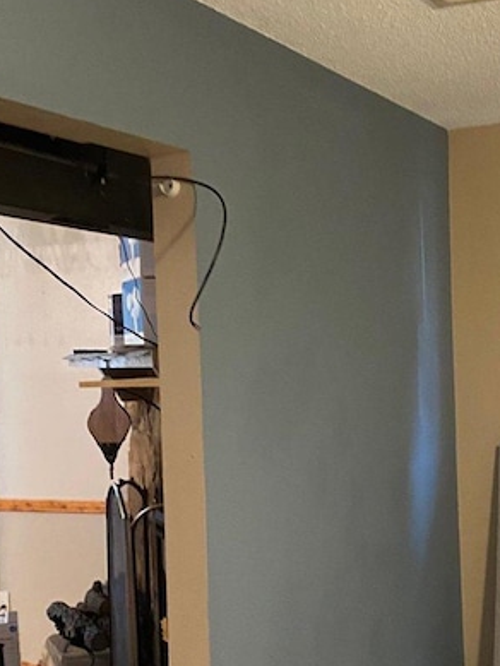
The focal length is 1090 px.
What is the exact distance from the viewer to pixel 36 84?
2.16 meters

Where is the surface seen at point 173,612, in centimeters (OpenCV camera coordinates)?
(-19, 70, 269)

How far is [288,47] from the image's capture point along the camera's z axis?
3.10 metres

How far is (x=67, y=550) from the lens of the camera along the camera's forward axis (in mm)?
5602

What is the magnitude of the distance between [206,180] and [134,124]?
31 centimetres

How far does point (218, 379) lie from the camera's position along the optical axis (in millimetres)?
2721

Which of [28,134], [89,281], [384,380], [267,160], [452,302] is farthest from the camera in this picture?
[89,281]

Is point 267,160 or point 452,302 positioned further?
point 452,302

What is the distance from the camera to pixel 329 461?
324cm

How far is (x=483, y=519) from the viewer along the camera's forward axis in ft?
13.9

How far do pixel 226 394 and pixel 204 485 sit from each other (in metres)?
0.24

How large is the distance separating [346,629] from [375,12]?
180 cm

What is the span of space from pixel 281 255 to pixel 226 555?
846mm

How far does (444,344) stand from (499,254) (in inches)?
16.3

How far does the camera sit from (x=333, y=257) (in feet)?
10.9

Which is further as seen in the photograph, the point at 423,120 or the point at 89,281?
the point at 89,281

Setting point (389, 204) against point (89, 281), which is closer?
point (389, 204)

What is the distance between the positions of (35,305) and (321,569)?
3015 mm

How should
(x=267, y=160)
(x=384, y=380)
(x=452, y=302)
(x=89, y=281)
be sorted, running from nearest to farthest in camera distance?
(x=267, y=160) → (x=384, y=380) → (x=452, y=302) → (x=89, y=281)

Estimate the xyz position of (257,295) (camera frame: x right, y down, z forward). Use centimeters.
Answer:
(2, -10, 291)

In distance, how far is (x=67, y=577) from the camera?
5603 millimetres

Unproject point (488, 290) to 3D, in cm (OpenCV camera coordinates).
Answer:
(94, -17, 426)

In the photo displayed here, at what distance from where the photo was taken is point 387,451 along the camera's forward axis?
3650 millimetres
